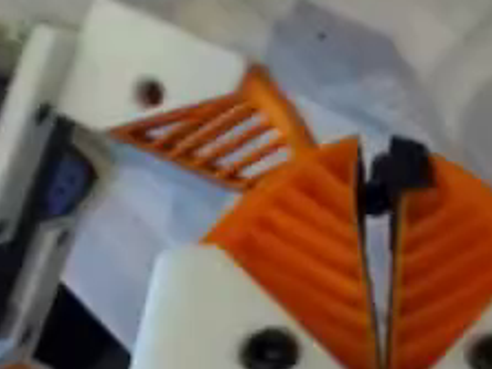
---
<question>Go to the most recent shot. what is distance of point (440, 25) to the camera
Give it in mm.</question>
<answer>About 384 mm.</answer>
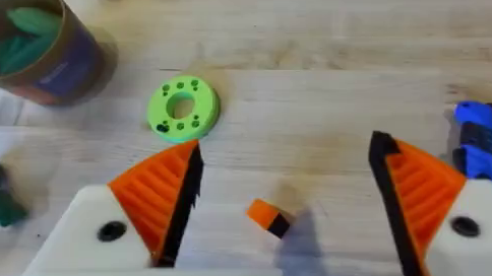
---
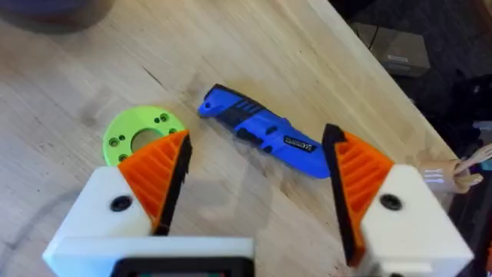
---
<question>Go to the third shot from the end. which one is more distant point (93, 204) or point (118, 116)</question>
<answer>Point (93, 204).</answer>
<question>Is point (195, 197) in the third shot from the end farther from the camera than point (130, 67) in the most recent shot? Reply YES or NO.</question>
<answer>YES.</answer>
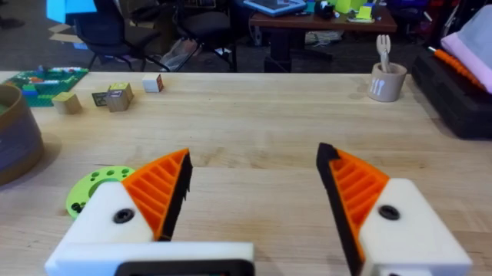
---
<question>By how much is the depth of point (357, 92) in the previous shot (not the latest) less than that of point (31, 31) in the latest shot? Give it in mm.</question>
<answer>2814 mm.</answer>
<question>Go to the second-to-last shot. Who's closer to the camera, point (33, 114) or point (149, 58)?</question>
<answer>Point (33, 114).</answer>
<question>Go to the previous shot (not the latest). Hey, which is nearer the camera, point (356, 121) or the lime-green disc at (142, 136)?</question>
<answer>The lime-green disc at (142, 136).</answer>
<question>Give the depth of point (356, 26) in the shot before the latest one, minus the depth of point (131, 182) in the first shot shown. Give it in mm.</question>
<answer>1096 mm.</answer>
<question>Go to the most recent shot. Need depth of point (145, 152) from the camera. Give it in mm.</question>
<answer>About 427 mm.</answer>
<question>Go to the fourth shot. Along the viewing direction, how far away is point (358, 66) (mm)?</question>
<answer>About 2313 mm.</answer>
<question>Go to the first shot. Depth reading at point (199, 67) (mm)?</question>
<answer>About 245 mm.</answer>
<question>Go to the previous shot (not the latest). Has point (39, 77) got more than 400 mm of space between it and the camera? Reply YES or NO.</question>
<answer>NO.</answer>
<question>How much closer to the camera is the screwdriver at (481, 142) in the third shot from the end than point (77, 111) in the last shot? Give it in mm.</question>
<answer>154 mm.</answer>
